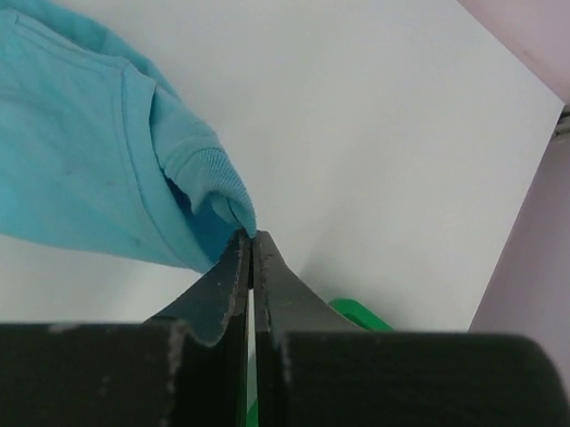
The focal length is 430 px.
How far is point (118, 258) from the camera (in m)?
0.34
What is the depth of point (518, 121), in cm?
48.6
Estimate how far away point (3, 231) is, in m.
0.31
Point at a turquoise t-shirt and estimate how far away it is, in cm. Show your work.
Location: (44, 133)
Edges: (51, 245), (90, 20)
Size in the image = sqrt((90 - 51)^2 + (245 - 20)^2) = 228 px
Actual size: about 17.6 cm
Depth = focal length * actual size / size in the image = 430 * 17.6 / 228 = 33.2 cm
